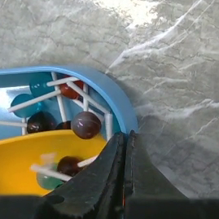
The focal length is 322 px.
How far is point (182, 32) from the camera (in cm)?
17.6
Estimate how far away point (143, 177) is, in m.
0.093
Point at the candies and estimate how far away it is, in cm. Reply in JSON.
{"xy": [87, 125], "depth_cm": 16.6}
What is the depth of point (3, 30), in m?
0.192
